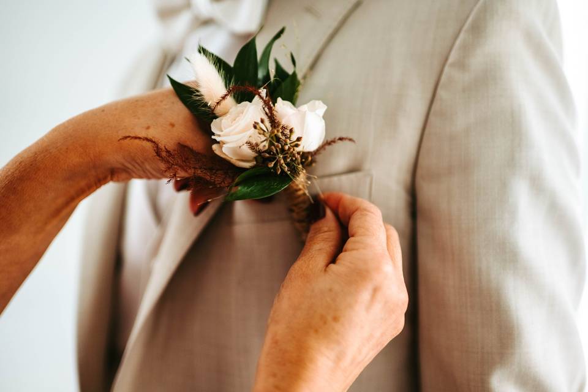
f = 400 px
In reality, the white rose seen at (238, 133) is four centimetres wide.
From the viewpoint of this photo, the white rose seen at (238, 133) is twenty-three centimetres away.
